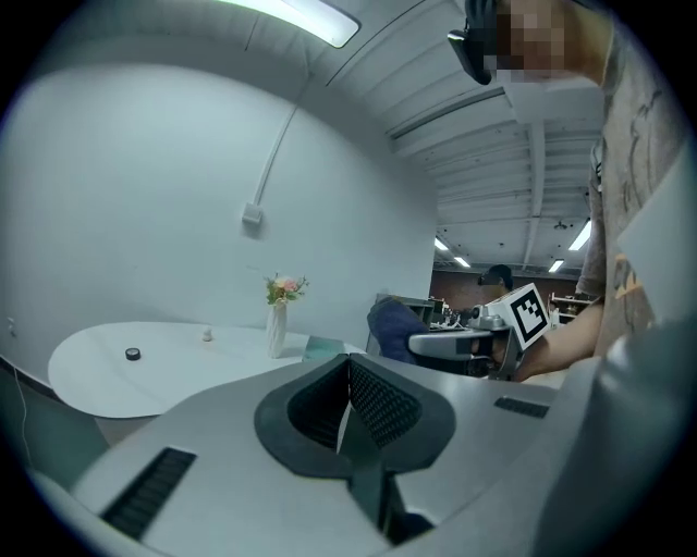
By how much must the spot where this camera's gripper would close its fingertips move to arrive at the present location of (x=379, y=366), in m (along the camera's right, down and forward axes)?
(0.012, 0.001, -0.018)

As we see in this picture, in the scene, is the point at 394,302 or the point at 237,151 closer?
the point at 394,302

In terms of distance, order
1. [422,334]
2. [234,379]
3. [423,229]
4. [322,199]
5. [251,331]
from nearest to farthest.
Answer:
[422,334] → [234,379] → [251,331] → [322,199] → [423,229]

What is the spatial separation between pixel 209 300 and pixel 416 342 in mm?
874

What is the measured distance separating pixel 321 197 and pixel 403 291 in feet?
3.75

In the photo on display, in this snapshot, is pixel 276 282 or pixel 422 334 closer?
pixel 422 334

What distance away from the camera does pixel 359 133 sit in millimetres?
1101

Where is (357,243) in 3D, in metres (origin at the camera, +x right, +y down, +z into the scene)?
(0.084, -0.245, 1.169)

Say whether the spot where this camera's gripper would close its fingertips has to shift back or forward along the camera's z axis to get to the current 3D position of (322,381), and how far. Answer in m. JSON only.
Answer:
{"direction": "back", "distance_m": 0.029}

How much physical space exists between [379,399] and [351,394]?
0.03 metres

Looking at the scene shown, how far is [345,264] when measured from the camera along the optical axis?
1.12 m

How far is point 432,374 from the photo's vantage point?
80mm

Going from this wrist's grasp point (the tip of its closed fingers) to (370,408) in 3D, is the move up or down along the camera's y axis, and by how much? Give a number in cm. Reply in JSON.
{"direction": "down", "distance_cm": 2.2}

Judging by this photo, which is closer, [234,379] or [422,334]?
[422,334]

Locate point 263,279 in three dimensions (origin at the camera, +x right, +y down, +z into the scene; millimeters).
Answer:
(-432, 10, 806)

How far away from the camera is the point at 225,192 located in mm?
645

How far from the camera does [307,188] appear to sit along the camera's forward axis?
0.90 metres

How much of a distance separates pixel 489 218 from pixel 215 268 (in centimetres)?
370.9

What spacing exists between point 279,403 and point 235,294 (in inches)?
33.48

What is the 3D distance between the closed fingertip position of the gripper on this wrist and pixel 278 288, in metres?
0.48

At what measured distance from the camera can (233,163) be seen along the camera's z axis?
0.64m

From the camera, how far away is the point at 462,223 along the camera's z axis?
2.77 metres

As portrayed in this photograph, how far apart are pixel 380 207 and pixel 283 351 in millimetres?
1240

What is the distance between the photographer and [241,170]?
0.67 m

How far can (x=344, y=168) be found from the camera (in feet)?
3.42

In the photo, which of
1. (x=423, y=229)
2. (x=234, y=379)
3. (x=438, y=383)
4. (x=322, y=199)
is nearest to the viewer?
(x=438, y=383)

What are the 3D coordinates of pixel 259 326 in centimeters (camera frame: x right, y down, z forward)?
(-46.5, 26.9, 81.0)
